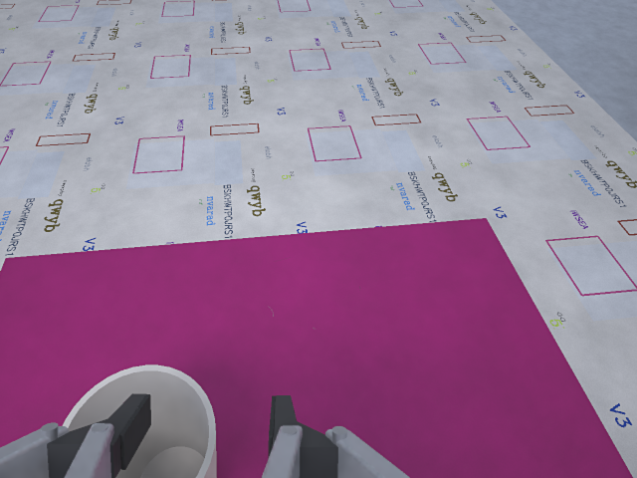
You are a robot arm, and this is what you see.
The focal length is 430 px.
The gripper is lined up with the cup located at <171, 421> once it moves 0.04 metres left and 0.06 metres down.
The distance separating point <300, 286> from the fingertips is 0.21 metres.
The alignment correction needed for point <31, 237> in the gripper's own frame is 0.21 metres left and 0.03 metres up.
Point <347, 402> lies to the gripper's right.
